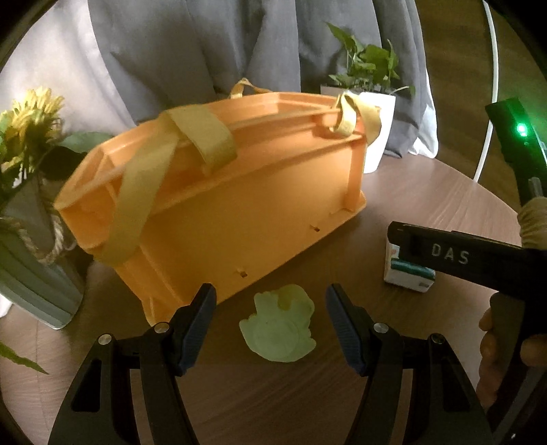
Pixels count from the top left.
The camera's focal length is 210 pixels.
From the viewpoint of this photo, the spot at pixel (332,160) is 18cm away.
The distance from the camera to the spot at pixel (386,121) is 28cm.
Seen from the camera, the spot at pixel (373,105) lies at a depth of 14cm.
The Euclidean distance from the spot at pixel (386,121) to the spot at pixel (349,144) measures 18cm.
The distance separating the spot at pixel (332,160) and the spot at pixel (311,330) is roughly 15cm.
